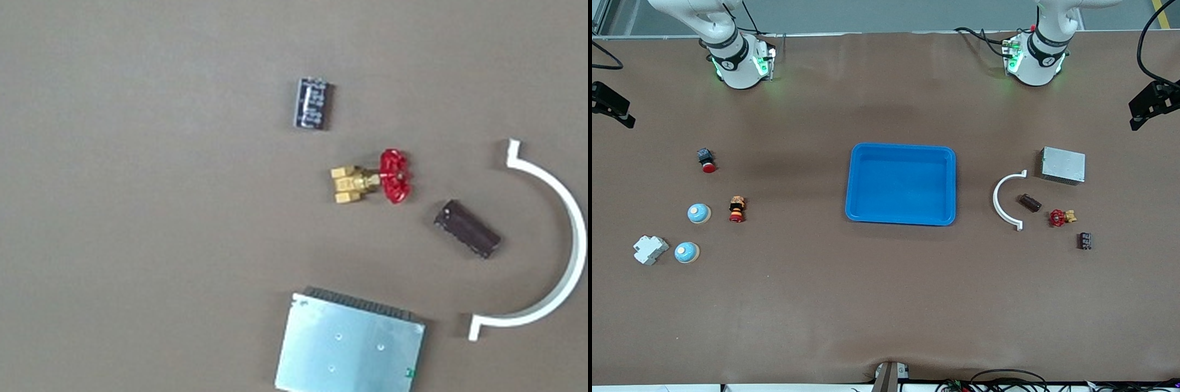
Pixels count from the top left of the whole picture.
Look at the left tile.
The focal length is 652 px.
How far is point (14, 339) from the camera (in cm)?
69.2
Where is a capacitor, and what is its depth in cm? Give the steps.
Position in the image: (468, 230)
Opposite edges: (439, 207), (494, 251)
Size in pixels = √((494 − 439)² + (251 − 207)²) = 70 px
True size ≈ 6.7 cm
Depth = focal length × true size ÷ size in pixels = 652 × 6.7 ÷ 70 = 62.4 cm
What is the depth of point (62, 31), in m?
0.65
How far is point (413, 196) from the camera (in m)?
0.64
